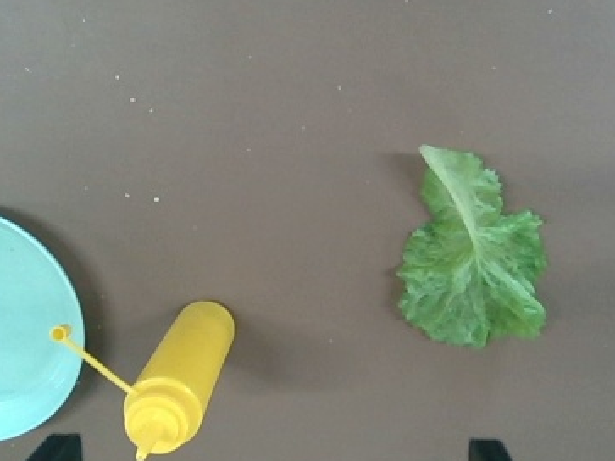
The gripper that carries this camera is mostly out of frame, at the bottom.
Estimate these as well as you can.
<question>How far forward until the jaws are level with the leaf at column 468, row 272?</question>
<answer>About 32.8 centimetres.</answer>
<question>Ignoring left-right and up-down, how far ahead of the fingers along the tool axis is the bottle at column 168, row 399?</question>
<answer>About 21.2 centimetres.</answer>
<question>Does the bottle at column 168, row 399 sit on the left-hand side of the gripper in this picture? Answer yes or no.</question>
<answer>Yes.</answer>
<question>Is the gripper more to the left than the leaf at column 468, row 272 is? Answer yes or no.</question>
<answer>Yes.</answer>
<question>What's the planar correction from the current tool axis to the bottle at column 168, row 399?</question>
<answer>Left: 7.8 centimetres / down: 7.3 centimetres.</answer>
